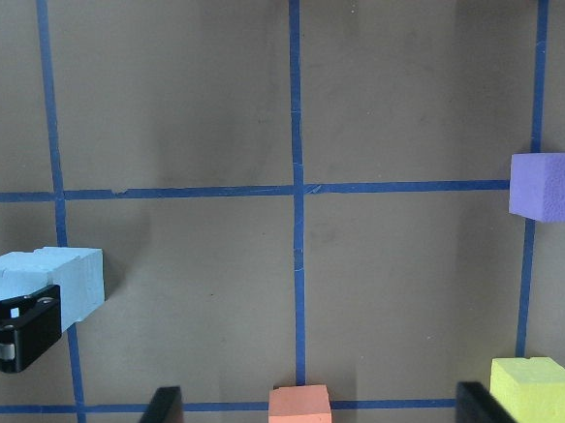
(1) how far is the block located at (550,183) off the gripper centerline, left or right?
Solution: Right 8.7 in.
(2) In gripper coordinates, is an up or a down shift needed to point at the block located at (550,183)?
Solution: Up.
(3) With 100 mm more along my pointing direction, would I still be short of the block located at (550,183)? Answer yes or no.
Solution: Yes.
